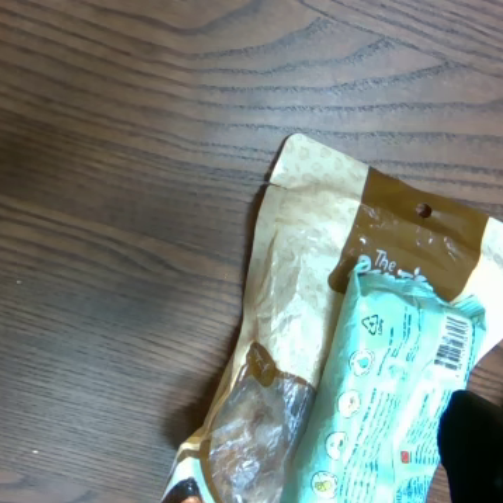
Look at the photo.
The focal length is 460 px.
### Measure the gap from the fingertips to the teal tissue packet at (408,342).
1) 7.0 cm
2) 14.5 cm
2

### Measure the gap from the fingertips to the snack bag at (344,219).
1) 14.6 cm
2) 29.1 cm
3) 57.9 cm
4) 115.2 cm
1

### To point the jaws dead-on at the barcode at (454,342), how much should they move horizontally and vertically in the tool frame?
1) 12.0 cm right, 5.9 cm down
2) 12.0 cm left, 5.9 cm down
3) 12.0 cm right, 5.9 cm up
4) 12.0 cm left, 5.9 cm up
1

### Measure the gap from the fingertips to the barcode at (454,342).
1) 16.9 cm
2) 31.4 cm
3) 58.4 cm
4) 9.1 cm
1

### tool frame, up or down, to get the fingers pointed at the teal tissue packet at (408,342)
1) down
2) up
1

